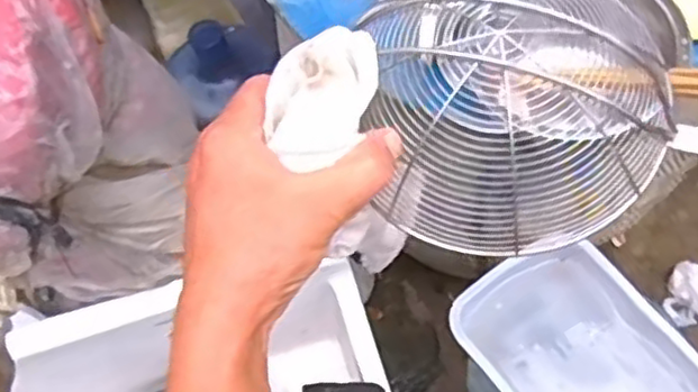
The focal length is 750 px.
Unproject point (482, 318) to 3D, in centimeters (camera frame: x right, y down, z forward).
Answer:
(16.2, 14.9, 88.8)

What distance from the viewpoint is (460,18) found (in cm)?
35.7

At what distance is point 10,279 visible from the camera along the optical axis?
572 mm

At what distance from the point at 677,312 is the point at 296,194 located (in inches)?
47.42

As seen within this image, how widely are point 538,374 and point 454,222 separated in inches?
22.00

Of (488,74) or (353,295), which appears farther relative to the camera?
(353,295)

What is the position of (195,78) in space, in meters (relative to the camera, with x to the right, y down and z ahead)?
(-0.238, -0.181, 1.192)

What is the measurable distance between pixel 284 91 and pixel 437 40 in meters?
0.075

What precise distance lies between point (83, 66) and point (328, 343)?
2.059 ft

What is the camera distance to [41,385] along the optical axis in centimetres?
92.6

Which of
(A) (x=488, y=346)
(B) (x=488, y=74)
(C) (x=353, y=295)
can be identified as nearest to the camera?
(B) (x=488, y=74)

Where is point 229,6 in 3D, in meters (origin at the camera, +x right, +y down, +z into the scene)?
(-0.236, -0.376, 1.543)

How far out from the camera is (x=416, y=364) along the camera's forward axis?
1.357 m

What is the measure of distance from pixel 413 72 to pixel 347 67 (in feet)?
0.104

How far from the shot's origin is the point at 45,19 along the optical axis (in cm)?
60.4

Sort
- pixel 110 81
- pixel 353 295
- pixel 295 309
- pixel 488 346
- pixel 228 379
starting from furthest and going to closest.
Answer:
pixel 295 309
pixel 353 295
pixel 488 346
pixel 110 81
pixel 228 379

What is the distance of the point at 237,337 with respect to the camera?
1.024 ft

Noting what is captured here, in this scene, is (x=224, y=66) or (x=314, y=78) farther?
(x=224, y=66)

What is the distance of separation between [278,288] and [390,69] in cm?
12.1

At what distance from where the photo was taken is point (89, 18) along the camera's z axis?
2.169 feet

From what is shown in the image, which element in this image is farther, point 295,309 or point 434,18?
point 295,309

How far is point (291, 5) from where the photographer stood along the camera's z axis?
0.846 m

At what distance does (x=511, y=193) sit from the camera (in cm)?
35.1
